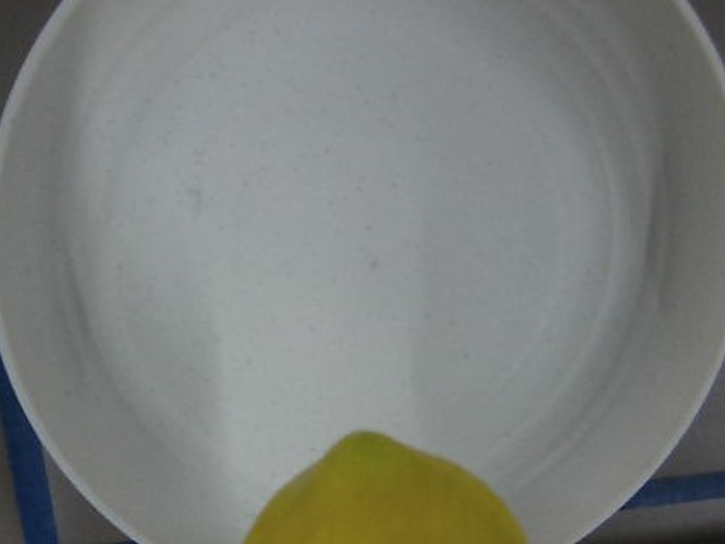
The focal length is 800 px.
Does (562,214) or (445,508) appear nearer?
(445,508)

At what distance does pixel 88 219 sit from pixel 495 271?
115 millimetres

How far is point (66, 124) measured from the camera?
0.196 metres

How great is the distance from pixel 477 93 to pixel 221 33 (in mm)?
70

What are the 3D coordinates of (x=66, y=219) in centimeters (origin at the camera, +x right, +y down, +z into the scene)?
(-7.7, -1.4, 20.5)

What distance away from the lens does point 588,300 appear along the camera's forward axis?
9.48 inches

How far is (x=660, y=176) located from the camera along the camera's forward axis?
0.229 meters

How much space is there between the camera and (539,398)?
0.805 feet

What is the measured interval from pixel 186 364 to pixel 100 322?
2.7 centimetres

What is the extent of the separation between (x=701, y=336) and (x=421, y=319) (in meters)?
0.078

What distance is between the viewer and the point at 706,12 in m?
0.233

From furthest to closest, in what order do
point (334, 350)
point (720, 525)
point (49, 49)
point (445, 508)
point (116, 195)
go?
1. point (720, 525)
2. point (334, 350)
3. point (116, 195)
4. point (49, 49)
5. point (445, 508)

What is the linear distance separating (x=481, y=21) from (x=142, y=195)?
10.1cm

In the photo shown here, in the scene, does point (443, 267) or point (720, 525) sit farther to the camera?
point (720, 525)

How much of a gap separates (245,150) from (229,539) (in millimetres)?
110

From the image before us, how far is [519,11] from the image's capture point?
0.216 m

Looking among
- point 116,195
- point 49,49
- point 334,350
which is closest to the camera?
point 49,49

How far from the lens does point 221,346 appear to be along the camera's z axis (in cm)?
22.6

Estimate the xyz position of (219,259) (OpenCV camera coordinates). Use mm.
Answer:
(-40, -4, 221)

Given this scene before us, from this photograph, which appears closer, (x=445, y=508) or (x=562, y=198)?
(x=445, y=508)

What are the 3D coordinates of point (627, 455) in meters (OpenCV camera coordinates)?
(0.077, 0.054, 0.235)

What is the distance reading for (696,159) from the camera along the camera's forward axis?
0.223 meters

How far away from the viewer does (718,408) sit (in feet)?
0.867
